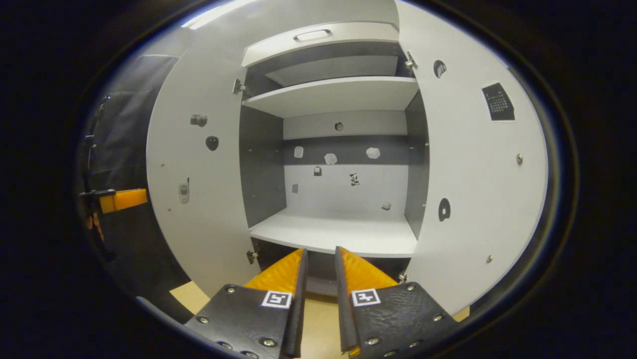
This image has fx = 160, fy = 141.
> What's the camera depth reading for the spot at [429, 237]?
229 millimeters
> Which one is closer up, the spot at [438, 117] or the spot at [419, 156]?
the spot at [438, 117]
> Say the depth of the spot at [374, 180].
589 millimeters
